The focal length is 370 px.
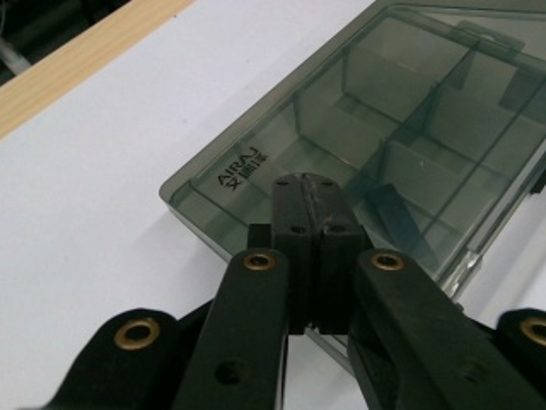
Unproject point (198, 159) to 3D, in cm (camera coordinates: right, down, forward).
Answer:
(-4.0, -2.4, 19.9)

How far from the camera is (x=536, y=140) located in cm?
18.2

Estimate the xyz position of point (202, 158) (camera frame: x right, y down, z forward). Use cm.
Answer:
(-3.8, -2.5, 20.0)

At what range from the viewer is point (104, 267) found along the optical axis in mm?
223

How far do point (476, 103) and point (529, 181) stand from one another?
5.1cm

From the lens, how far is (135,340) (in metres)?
0.06

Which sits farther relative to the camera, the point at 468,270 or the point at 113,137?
the point at 113,137

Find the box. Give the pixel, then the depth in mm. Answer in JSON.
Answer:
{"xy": [427, 110], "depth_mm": 213}

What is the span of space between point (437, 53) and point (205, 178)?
0.560 ft

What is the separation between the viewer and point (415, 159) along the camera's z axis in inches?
7.23

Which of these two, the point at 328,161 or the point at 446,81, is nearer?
the point at 446,81

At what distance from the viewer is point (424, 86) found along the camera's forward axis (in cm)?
21.0

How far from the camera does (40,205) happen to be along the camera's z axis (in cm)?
25.3

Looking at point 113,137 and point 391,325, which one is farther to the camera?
point 113,137

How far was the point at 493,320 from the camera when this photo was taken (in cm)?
17.9

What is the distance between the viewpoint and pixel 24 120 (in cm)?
32.9

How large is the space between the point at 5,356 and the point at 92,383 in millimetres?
204

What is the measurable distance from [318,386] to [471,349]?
139mm
